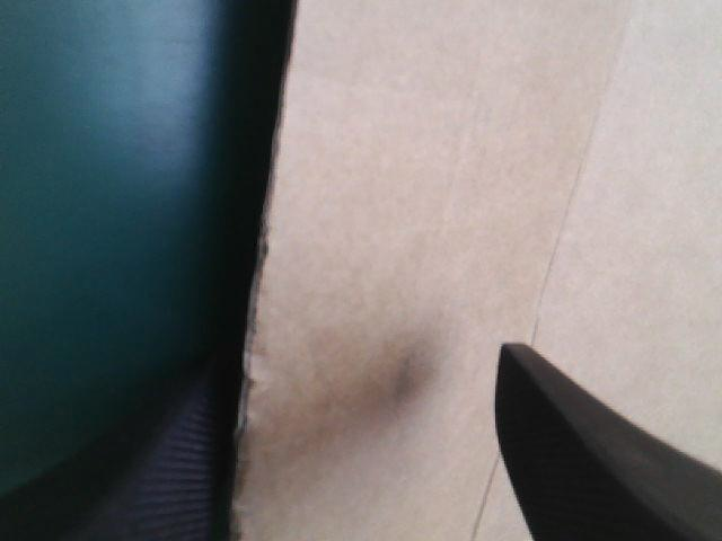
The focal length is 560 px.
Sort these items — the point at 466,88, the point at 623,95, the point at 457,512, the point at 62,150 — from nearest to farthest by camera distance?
the point at 62,150, the point at 466,88, the point at 623,95, the point at 457,512

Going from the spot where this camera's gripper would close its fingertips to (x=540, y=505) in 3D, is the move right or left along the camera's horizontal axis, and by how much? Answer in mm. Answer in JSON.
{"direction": "right", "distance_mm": 30}

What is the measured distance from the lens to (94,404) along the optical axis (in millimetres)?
112

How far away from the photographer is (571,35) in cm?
13.5

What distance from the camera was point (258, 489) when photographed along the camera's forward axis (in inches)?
4.66

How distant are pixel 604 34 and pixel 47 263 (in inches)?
5.32

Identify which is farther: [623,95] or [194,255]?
[623,95]

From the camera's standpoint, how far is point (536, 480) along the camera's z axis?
98 mm

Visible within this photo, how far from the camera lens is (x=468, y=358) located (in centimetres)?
15.5

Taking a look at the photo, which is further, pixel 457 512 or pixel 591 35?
pixel 457 512

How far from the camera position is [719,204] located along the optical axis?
192 millimetres

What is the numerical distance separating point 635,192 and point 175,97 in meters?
0.14

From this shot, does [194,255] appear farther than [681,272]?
No

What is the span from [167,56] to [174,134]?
1.3 centimetres

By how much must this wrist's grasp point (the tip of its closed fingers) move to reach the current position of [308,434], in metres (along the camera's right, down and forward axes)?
(-0.012, 0.011, 0.004)

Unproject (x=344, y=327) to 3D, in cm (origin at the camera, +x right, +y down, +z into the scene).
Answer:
(-0.3, 1.8, 12.0)

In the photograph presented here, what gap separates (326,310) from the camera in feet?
0.38

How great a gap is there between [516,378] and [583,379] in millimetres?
98

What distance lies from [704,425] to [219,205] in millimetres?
242

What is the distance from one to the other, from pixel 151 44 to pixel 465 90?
0.06 metres

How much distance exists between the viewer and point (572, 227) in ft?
0.53

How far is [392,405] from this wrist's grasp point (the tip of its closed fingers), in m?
0.02

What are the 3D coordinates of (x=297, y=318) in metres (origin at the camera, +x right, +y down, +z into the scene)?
(-0.012, 0.015, 0.109)

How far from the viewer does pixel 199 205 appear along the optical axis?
0.356 ft

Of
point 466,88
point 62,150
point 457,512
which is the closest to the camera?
point 62,150

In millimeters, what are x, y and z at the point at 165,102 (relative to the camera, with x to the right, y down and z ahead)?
(-34, -25, 100)

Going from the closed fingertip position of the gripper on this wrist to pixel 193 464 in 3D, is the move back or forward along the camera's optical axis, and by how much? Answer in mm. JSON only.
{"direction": "back", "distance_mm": 23}
